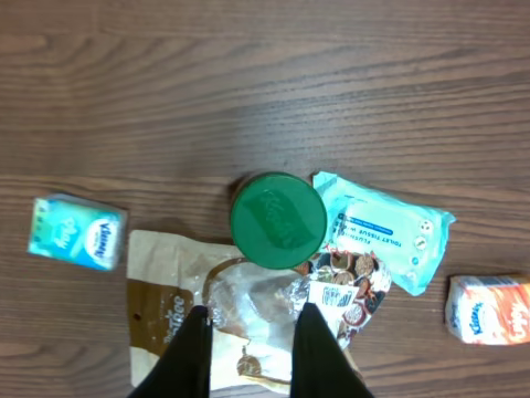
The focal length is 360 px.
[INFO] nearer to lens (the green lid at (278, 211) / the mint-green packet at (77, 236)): green lid
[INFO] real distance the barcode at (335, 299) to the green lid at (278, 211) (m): 0.100
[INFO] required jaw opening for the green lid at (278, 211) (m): 0.064
